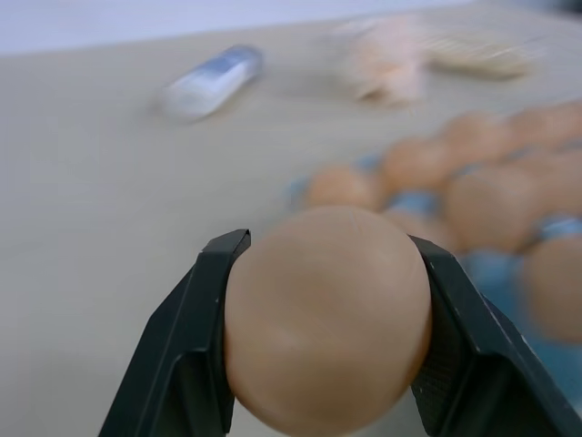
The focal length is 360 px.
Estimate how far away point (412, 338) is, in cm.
6.4
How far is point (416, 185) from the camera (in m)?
0.18
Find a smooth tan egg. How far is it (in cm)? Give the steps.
Pixel: (328, 304)
Edges: (225, 321), (430, 321)
Size in the image = 430 - 225 = 205 px
Physical size: about 3.8 cm
Distance from the camera = focal length * physical size / size in the image = 360 * 3.8 / 205 = 6.7 cm
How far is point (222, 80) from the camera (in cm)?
34.1
